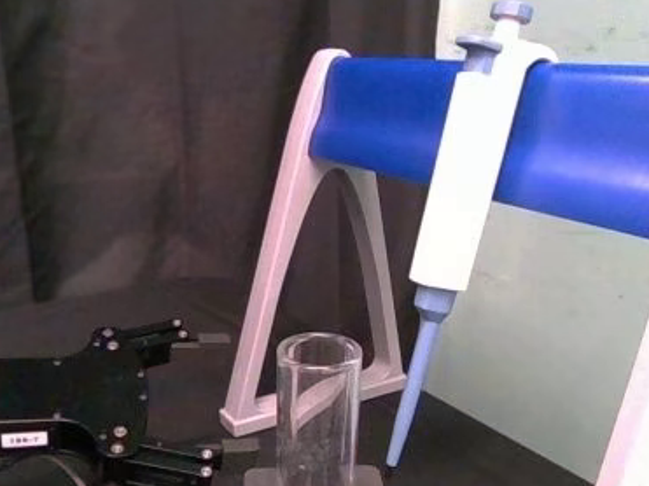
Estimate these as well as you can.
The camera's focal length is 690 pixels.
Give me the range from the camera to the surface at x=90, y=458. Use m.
Around 0.321 meters
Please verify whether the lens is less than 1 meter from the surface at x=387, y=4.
Yes
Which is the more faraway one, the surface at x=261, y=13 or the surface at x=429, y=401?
The surface at x=261, y=13
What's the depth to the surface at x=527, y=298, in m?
Around 0.875 meters
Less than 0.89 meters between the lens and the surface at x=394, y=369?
Yes
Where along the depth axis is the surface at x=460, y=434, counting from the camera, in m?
Around 0.534 meters
